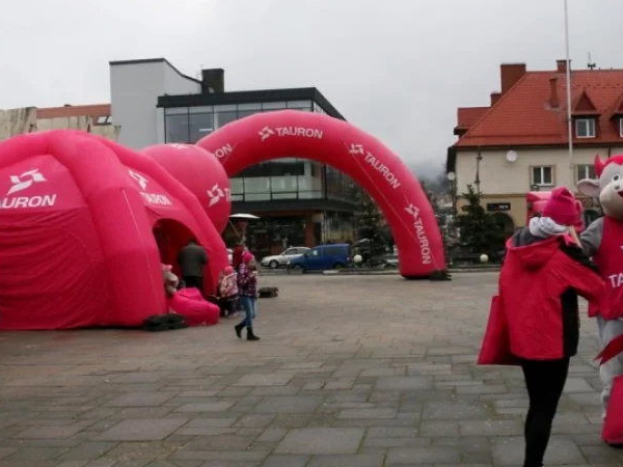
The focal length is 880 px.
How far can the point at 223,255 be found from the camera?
57.8 ft

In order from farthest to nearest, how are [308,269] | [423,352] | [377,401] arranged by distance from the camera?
[308,269] > [423,352] > [377,401]

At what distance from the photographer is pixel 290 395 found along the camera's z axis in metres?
8.28

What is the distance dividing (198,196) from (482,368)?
11209mm

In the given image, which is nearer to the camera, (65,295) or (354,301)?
(65,295)

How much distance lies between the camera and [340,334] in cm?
1322

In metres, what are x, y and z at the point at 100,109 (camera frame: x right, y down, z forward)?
(-18.52, -10.88, 76.08)

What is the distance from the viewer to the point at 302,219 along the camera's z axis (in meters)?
55.5

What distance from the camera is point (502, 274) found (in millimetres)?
5326

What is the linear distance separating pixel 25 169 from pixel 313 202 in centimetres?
3930

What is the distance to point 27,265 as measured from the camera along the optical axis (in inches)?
577

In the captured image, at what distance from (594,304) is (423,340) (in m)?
6.37

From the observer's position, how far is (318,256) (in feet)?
132

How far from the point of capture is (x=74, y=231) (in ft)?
47.6

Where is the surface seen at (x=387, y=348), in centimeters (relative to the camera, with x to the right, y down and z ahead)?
(98, 149, 1142)

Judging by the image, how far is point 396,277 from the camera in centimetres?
2953

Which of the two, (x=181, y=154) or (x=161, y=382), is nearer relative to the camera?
(x=161, y=382)

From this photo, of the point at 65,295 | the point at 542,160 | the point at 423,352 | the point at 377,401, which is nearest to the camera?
the point at 377,401

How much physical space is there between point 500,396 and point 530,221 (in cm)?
286

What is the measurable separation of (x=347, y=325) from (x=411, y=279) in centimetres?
1207

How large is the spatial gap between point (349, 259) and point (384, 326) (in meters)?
26.5

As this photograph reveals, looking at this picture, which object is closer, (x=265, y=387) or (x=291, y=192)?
(x=265, y=387)

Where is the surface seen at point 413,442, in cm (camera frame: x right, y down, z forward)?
(73, 151, 636)
